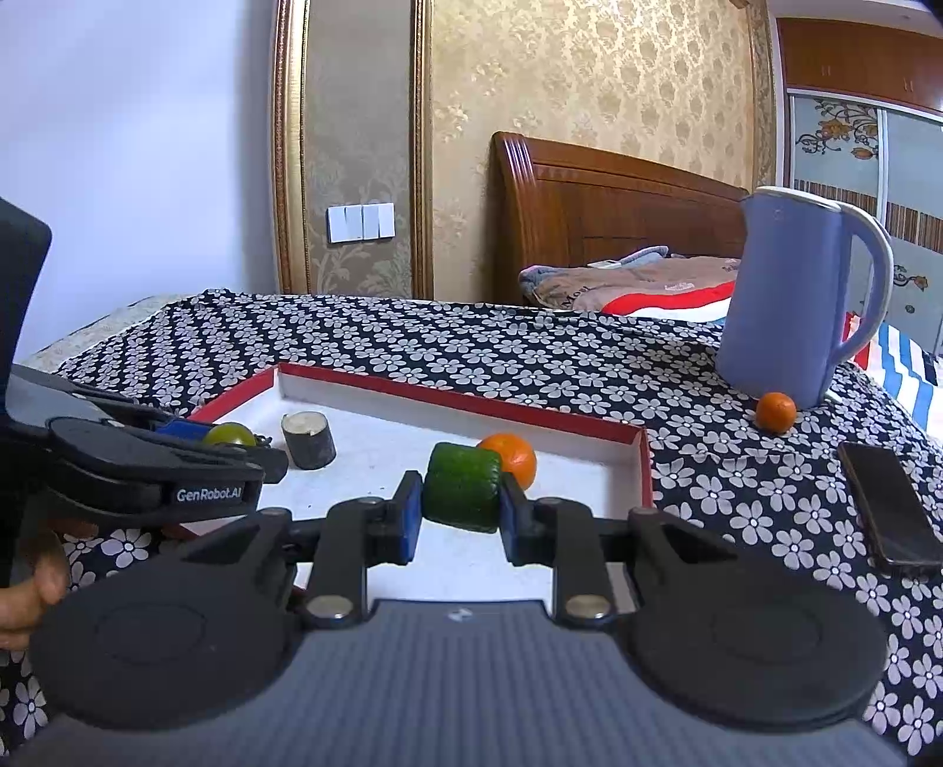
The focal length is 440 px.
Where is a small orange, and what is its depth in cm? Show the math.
Location: (518, 459)
Opposite edges: (492, 434), (535, 476)
Size in the image = √((535 − 492)² + (476 − 434)²) = 60 px
Actual size ≈ 3.8 cm
Depth = focal length × actual size ÷ size in the image = 440 × 3.8 ÷ 60 = 27.9 cm
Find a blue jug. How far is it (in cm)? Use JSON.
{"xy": [781, 342], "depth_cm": 38.0}
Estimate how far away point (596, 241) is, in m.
1.386
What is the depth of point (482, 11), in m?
1.005
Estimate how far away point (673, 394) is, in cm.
41.5
